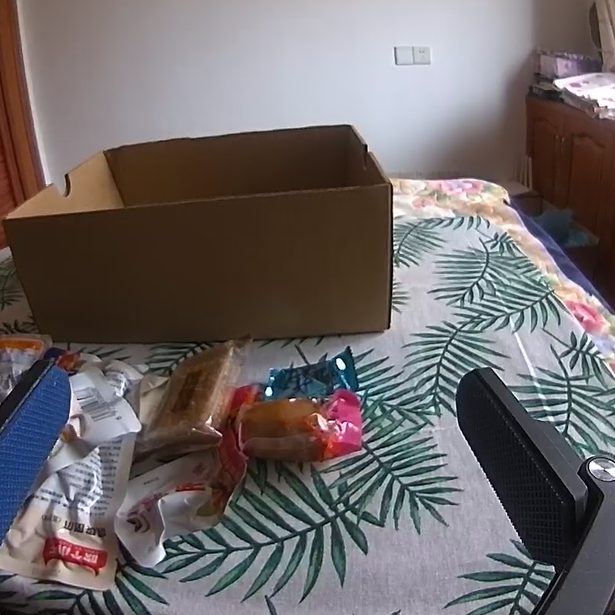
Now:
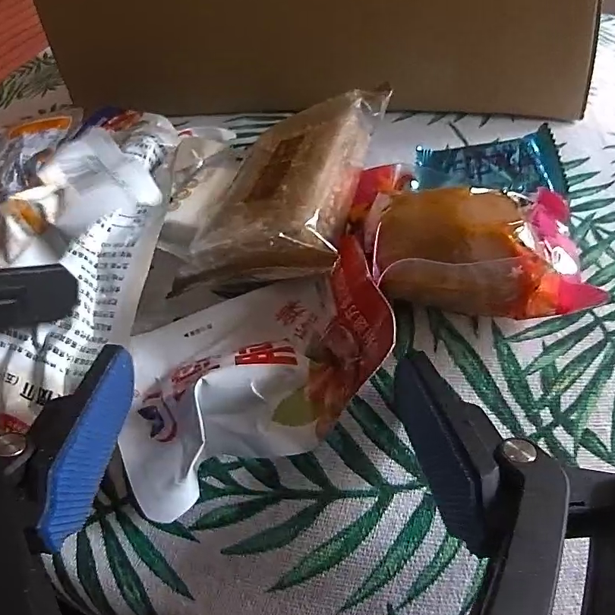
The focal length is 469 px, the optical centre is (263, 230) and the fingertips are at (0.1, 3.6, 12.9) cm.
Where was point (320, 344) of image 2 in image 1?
[215, 481]
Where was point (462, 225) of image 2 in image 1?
[283, 420]
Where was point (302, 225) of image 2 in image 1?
[203, 423]
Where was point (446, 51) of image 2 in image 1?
[290, 301]
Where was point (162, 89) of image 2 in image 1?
[107, 327]
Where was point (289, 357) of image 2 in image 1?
[201, 487]
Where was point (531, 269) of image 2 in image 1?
[322, 436]
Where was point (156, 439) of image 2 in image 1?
[139, 532]
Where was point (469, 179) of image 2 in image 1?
[298, 388]
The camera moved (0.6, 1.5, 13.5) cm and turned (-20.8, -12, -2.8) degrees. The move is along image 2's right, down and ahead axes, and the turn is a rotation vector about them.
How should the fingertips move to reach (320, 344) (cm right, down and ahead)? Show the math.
Match in image 1: (215, 481)
Lens distortion: too large to triangulate
Estimated depth ≈ 11.6 cm
Right of the camera = (x - centre x) * depth / focal length = (320 - 263) * 11.6 / 469 = 1.4 cm
Down from the camera = (y - centre y) * depth / focal length = (344 - 230) * 11.6 / 469 = 2.8 cm
From the fingertips = (right, down, depth) - fingertips = (1.4, 2.8, 11.6) - (0.1, 3.6, 12.9) = (1.3, -0.8, -1.3) cm
Would closing now pinch that exact spot? maybe
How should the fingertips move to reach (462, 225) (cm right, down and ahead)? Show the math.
Match in image 1: (283, 420)
Lens distortion: too large to triangulate
Estimated depth ≈ 11.7 cm
Right of the camera ≈ 5.3 cm
Down from the camera ≈ -0.1 cm
From the fingertips = (right, down, depth) - fingertips = (5.3, -0.1, 11.7) - (0.1, 3.6, 12.9) = (5.2, -3.7, -1.2) cm
Would closing now pinch that exact spot? no
